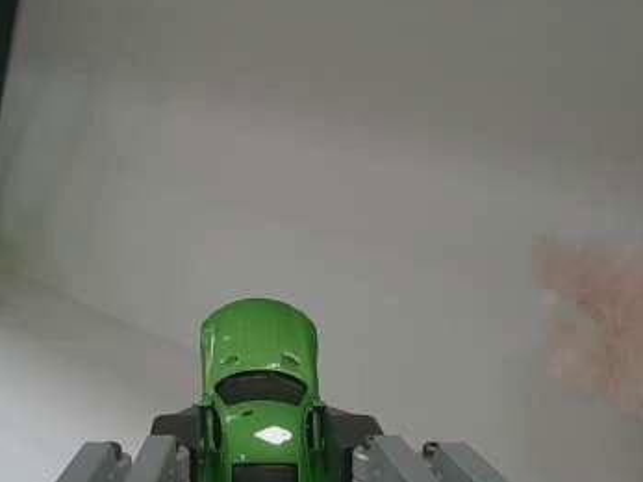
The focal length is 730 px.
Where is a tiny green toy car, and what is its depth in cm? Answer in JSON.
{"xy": [262, 406], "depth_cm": 20.8}
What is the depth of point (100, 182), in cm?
51.3
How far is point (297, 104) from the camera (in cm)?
41.5
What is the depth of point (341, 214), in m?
0.40
